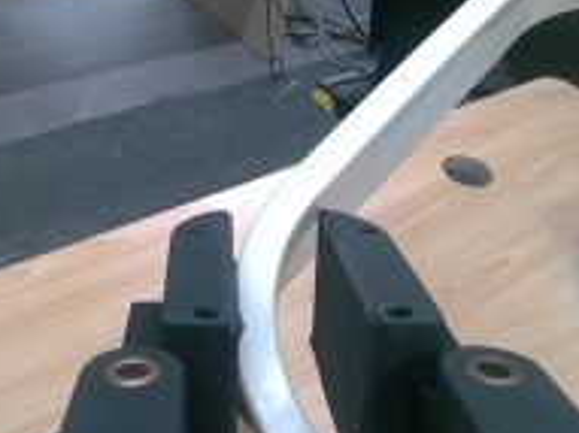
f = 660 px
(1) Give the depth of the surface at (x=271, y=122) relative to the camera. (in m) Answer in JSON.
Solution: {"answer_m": 1.71}
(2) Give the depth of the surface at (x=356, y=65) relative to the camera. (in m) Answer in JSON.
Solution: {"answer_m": 1.95}
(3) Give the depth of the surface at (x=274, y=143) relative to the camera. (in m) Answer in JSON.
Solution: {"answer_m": 1.65}
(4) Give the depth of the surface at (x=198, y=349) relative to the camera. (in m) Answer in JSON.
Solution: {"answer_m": 0.08}
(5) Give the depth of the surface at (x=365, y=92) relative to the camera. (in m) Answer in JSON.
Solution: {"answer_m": 1.82}
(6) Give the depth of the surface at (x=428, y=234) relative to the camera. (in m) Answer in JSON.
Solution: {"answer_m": 0.59}
